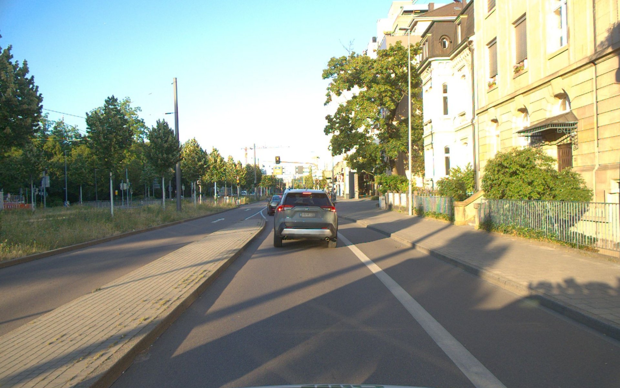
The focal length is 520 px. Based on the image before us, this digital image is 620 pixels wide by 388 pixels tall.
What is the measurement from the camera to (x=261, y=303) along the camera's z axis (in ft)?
24.2

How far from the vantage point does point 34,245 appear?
15117 mm

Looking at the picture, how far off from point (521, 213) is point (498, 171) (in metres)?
1.45

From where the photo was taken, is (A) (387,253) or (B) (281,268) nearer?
(B) (281,268)

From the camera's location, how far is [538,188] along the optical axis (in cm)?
1580

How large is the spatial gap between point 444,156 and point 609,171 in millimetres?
17512

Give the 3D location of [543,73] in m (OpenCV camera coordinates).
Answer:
(9.39, -4.58, 21.39)

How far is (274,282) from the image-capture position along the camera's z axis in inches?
359

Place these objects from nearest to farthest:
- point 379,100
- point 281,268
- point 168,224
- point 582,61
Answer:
point 281,268 → point 582,61 → point 168,224 → point 379,100

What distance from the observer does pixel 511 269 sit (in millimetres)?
10108

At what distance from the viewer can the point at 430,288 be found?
873 centimetres

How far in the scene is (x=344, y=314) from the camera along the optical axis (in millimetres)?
6771

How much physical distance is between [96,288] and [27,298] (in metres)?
1.09

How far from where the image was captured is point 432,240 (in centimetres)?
1635

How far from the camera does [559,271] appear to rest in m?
9.59

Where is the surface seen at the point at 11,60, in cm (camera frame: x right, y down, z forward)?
(-916, -375, 1574)

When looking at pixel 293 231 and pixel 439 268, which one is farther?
pixel 293 231

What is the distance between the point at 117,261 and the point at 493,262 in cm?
891

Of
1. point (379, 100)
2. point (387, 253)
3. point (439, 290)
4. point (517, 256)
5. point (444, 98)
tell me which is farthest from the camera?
point (379, 100)

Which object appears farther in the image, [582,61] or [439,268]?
[582,61]

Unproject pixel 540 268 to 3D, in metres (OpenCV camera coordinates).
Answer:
(4.32, 1.42, 9.99)

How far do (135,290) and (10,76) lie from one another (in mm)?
10507

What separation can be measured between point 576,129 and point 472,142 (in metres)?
12.1
